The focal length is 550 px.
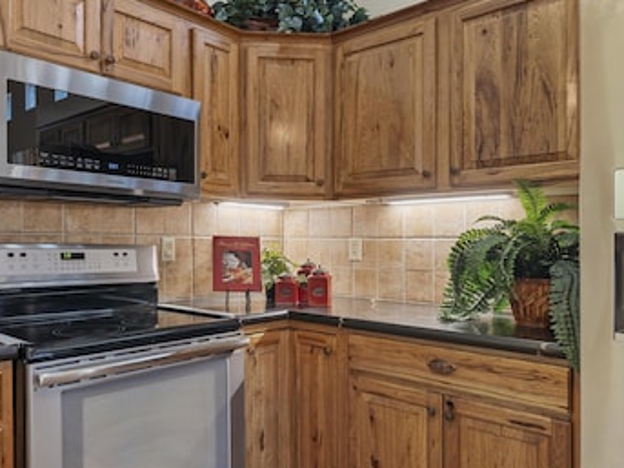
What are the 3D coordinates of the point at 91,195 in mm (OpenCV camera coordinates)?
(-847, -144, 2119)

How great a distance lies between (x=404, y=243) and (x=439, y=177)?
0.52 m

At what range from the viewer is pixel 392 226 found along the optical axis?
2.68 meters

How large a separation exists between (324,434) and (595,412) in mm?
1108

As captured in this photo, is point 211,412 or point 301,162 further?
point 301,162

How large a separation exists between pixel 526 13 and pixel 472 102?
34 centimetres

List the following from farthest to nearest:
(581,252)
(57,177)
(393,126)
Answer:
(393,126)
(57,177)
(581,252)

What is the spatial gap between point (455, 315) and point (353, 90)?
1105mm

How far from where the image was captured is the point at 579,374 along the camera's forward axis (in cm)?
153

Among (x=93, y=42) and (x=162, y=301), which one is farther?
(x=162, y=301)

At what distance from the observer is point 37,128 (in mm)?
1793

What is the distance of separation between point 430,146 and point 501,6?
1.80ft

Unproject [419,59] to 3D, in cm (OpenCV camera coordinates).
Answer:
(43, -70, 225)

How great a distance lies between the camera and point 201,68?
7.73 ft

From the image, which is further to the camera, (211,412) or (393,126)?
(393,126)

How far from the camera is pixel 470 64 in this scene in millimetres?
2096

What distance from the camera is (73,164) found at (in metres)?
1.88

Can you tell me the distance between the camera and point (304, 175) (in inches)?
99.7

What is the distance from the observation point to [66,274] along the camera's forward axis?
216 cm

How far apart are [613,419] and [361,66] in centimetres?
169

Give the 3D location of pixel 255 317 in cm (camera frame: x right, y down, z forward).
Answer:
(-22, 33, 217)

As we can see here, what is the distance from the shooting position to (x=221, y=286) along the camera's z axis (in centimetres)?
242

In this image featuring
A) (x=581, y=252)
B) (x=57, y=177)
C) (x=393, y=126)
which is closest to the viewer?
(x=581, y=252)
